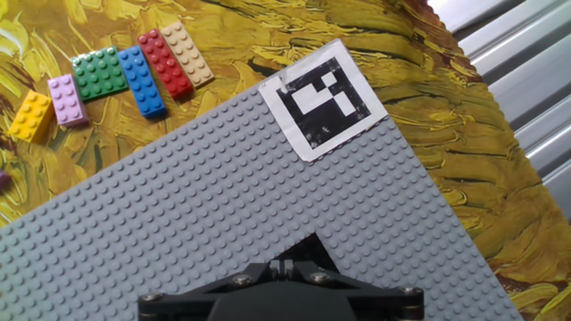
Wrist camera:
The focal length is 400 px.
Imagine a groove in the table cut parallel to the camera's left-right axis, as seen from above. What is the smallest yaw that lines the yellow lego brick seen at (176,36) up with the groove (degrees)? 58
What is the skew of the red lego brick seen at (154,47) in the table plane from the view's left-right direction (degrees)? 58
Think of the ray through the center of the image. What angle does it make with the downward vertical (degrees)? 9
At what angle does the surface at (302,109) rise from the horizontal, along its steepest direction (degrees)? 1
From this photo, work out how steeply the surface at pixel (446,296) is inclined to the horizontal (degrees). 1
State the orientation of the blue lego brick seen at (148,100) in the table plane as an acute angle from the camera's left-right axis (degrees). 67
